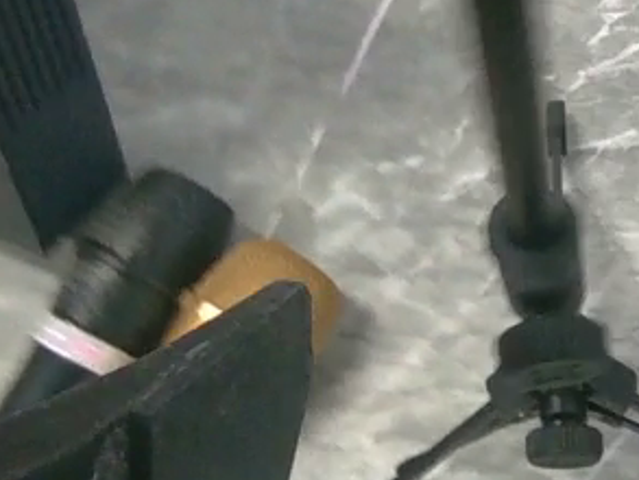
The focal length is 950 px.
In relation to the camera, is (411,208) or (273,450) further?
(411,208)

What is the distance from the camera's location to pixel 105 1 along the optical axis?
1.458 ft

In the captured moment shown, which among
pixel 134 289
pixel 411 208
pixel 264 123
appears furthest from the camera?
pixel 264 123

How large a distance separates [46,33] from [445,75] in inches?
5.84

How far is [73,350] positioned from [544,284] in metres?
0.20

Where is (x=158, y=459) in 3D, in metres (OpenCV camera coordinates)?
(-0.015, 0.021, 0.100)

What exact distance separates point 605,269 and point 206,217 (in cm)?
14.3

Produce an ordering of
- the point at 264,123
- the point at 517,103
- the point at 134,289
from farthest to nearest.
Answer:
the point at 264,123
the point at 134,289
the point at 517,103

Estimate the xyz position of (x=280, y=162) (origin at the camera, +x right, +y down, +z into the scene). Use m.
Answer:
(-0.014, -0.031, 0.388)

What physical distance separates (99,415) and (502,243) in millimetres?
95

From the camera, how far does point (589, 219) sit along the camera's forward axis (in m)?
0.34

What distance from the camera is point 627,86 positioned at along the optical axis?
35.9 centimetres

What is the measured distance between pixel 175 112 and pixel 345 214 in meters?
0.09

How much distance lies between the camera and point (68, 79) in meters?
0.33

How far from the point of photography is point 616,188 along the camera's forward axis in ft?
1.13

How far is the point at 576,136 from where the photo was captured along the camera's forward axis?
357 mm

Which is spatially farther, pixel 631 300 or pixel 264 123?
pixel 264 123

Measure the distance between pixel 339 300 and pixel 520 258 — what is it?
165 mm

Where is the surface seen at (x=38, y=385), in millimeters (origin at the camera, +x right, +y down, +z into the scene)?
(-87, 46, 340)

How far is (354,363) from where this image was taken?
34.7cm

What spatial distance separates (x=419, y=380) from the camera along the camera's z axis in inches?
13.28

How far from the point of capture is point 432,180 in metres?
0.37
